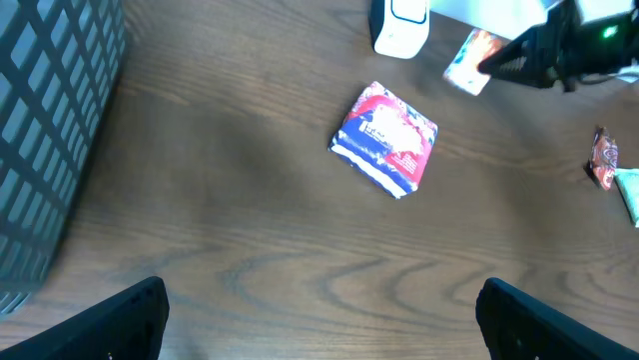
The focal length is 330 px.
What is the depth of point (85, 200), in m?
0.345
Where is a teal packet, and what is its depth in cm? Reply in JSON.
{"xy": [624, 184], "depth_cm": 71.7}
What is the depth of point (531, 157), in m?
0.642
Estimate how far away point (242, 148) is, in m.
0.428
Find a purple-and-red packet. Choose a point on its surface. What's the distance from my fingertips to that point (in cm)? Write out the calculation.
Where the fingertips would meet: at (317, 295), depth ~ 9.5 cm
Purple-and-red packet: at (384, 138), depth ~ 46.3 cm
Forward = object depth - fingertip depth = 46.3 - 9.5 = 36.8 cm
Right of the fingertips ~ 9.2 cm
Down from the fingertips ~ -9.4 cm
Distance = sqrt(forward**2 + right**2 + down**2) = sqrt(36.8**2 + 9.2**2 + (-9.4)**2) = 39.1 cm
